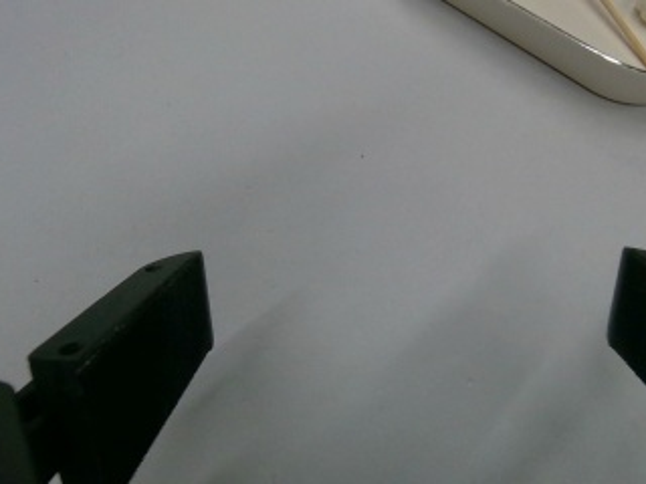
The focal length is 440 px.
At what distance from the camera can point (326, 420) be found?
10.7cm

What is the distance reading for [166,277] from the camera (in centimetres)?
7.9

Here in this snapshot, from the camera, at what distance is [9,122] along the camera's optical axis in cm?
16.3

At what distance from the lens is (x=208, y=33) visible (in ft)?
0.609

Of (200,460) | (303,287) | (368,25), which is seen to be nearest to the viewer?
(200,460)

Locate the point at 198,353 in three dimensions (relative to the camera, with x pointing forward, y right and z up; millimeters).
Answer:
(89, -24, -22)

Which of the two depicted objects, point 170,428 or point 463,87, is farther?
point 463,87

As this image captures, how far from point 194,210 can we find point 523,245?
10.2 centimetres

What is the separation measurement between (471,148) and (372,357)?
82mm

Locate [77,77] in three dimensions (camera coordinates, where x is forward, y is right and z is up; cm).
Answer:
(17.4, -9.2, 6.2)

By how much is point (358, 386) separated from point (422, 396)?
1.6 centimetres

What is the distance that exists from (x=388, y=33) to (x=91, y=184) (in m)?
0.128

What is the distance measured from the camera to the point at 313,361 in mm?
114

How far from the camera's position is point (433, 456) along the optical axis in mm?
101

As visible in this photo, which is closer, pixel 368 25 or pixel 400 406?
pixel 400 406

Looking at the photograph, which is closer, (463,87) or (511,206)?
(511,206)

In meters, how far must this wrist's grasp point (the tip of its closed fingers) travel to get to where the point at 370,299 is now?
0.015

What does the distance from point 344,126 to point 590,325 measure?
0.333 feet

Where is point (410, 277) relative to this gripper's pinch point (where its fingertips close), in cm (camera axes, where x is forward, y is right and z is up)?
(1.3, 0.5, -0.3)

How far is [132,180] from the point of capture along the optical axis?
147 millimetres

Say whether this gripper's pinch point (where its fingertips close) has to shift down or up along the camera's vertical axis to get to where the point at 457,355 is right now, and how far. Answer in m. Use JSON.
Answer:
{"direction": "down", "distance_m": 0.023}

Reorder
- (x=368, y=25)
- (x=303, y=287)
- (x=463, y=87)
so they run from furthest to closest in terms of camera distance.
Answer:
(x=368, y=25), (x=463, y=87), (x=303, y=287)

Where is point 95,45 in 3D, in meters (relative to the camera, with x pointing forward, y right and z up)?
(0.183, -0.090, 0.079)

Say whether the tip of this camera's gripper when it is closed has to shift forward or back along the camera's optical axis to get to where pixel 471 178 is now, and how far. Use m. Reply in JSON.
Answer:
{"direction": "forward", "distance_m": 0.030}

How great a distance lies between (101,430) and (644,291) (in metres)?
0.093

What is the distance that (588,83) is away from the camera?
6.12 inches

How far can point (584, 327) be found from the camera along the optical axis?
115mm
